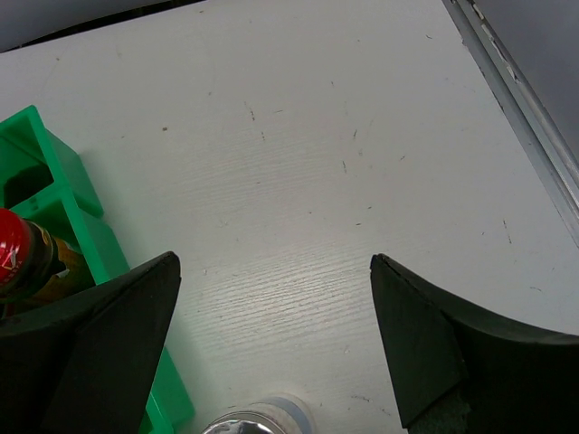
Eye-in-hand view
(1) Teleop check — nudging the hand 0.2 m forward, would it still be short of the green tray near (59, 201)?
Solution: no
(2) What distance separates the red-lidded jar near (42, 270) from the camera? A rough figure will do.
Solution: 0.27 m
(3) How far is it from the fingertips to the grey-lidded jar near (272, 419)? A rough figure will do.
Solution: 0.10 m
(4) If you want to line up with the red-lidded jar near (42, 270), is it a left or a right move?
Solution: left
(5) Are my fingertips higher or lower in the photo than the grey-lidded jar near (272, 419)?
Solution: higher
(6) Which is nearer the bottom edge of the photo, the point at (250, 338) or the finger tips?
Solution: the point at (250, 338)
